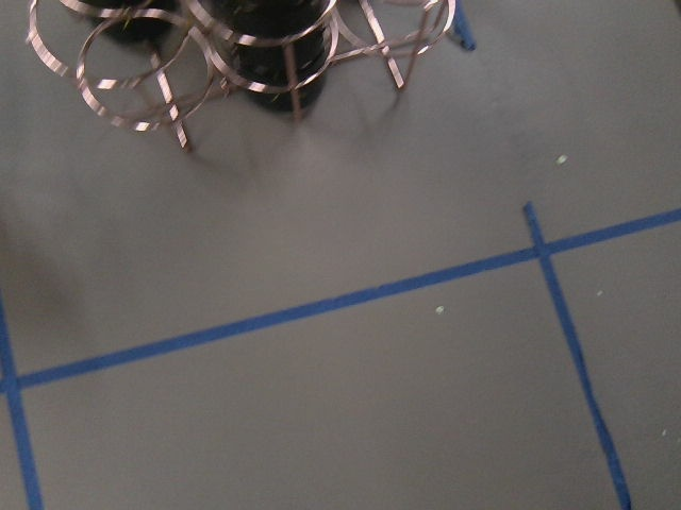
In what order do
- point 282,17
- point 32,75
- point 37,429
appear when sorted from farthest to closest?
point 32,75
point 37,429
point 282,17

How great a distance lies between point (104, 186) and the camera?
364 millimetres

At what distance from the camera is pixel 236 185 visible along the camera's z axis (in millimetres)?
372

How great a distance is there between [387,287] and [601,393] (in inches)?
7.16

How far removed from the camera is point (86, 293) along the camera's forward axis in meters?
0.352

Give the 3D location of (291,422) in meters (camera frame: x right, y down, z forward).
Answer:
(-0.036, 0.117, 0.353)

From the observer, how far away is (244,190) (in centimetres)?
37.2

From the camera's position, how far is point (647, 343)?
38.3 centimetres

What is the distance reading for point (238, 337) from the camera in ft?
1.173

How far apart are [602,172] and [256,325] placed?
29.9cm

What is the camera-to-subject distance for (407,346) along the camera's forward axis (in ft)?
1.204

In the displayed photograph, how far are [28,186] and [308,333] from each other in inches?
9.05

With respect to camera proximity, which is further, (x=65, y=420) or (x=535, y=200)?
(x=535, y=200)

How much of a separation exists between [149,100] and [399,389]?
0.937ft

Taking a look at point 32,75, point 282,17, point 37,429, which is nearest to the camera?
point 282,17

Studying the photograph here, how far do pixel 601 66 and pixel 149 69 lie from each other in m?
0.366

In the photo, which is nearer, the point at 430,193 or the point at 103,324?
the point at 103,324

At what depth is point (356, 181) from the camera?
381mm

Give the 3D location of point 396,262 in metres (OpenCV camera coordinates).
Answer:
(0.042, 0.004, 0.374)

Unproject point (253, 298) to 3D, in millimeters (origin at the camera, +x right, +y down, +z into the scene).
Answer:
(-64, 29, 362)

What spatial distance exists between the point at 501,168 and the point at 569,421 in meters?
0.200

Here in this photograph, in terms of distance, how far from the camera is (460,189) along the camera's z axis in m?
0.387

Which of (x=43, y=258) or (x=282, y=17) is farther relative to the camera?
(x=43, y=258)
